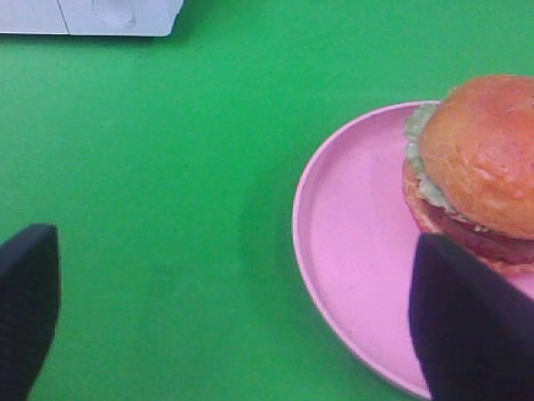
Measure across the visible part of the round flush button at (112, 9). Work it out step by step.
True size ~ 3.3 cm
Endpoints: (94, 9), (133, 9)
Apparent size = 133 - 94 = 39 px
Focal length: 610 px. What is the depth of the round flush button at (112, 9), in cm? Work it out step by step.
Distance = focal length * true size / apparent size = 610 * 3.3 / 39 = 51.6 cm
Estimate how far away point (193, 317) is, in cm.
37.8
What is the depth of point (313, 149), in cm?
46.2
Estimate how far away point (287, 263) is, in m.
0.399
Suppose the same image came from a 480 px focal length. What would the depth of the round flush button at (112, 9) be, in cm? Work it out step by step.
Distance = focal length * true size / apparent size = 480 * 3.3 / 39 = 40.6 cm
